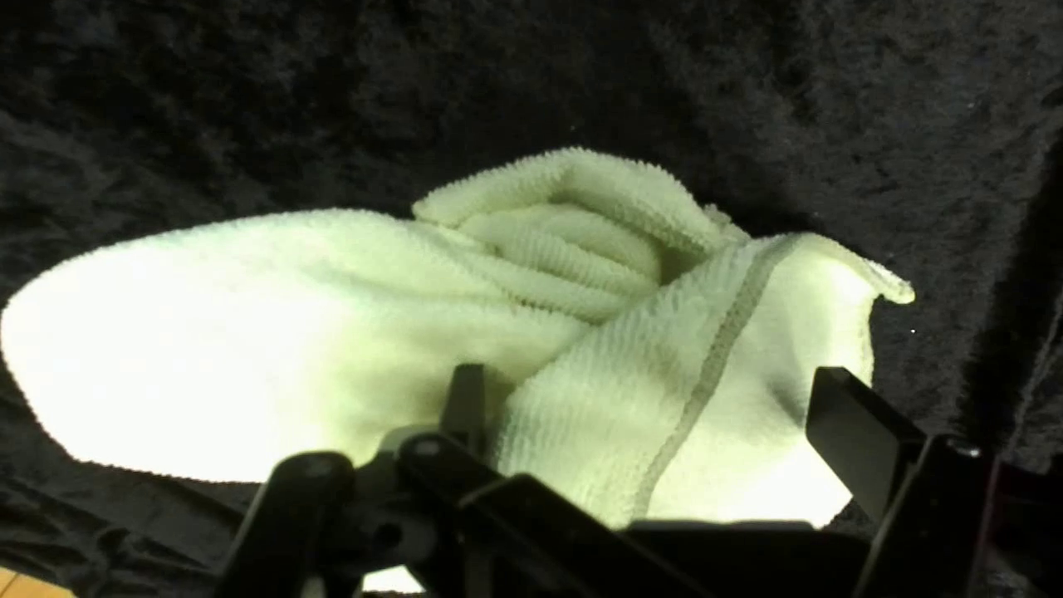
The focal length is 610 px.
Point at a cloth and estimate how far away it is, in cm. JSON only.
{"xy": [227, 345], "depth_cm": 15.8}
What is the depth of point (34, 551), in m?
0.213
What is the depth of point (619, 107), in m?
0.167
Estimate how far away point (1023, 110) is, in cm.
17.8
